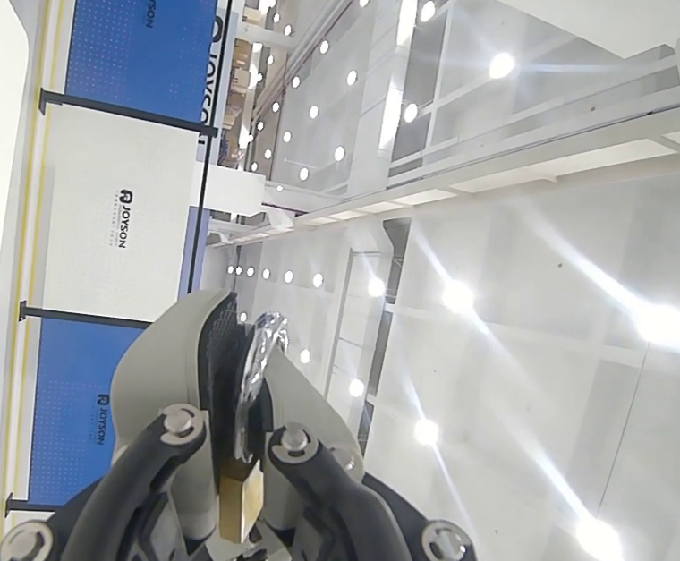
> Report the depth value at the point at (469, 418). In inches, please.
324.1 in
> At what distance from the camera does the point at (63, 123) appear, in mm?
2543 mm
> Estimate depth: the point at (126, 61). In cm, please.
264.3 cm
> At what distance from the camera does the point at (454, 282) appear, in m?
8.975 m
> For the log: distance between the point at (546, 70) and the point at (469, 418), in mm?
5739 mm
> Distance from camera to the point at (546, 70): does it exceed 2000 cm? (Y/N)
N
